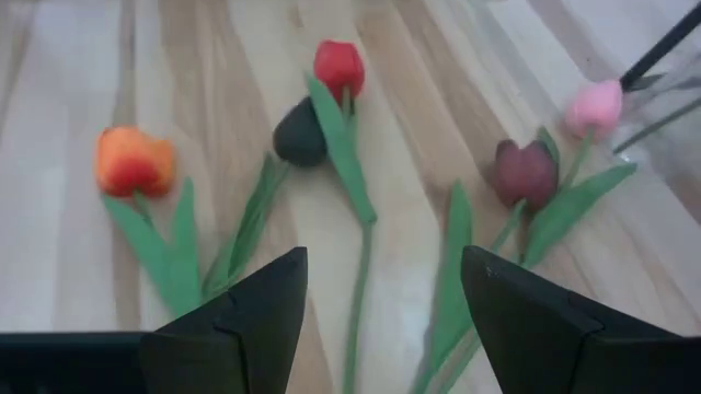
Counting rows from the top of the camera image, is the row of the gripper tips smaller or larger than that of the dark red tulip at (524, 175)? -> larger
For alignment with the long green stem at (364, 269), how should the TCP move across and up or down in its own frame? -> 0.003 m to the left, 0.057 m down
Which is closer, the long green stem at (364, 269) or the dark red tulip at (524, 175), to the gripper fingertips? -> the long green stem
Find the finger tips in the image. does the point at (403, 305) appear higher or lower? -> lower
